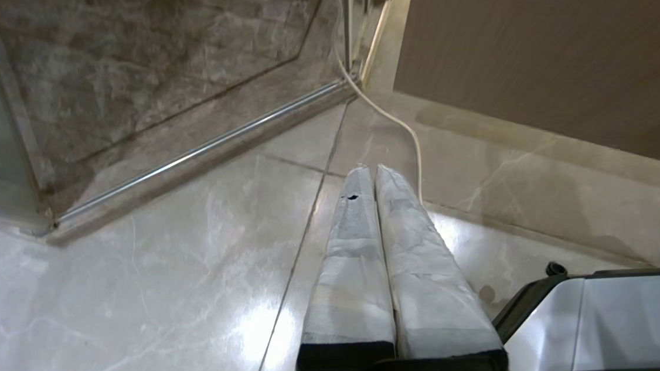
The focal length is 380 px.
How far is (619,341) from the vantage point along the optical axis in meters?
0.35

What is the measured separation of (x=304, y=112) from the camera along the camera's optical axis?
67.7 centimetres

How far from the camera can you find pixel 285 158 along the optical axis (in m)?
0.67

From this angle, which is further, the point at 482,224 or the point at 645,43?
the point at 482,224

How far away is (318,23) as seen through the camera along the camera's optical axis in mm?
741

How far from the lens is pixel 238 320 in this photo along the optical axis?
0.60 metres

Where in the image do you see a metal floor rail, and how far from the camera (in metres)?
(199, 150), 0.642 metres

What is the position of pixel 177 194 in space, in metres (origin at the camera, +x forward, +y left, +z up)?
(0.659, 0.263, -0.015)

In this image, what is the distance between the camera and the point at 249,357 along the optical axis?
0.58 metres

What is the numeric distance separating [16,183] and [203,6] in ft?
1.48

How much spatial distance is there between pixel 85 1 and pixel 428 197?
76.5cm

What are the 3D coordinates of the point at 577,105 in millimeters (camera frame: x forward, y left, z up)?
(406, -269, 87)

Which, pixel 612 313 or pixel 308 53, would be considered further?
pixel 308 53

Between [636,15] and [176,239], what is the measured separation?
2.111 ft

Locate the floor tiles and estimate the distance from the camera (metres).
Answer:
[397,123], 0.690 metres

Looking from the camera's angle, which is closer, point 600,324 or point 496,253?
point 600,324

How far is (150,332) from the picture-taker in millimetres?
600

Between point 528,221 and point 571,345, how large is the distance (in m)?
0.31

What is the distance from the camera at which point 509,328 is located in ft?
1.23
